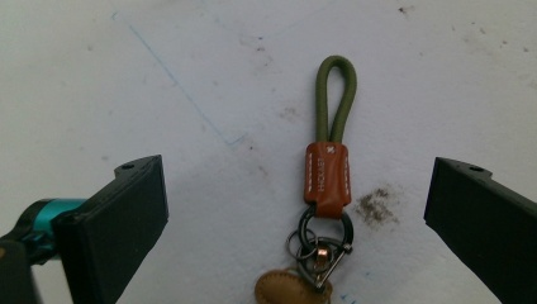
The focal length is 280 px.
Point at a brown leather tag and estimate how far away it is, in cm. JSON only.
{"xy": [327, 185], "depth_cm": 13.7}
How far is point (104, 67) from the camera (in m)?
0.184
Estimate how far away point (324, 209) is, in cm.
13.4
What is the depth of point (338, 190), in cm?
13.6
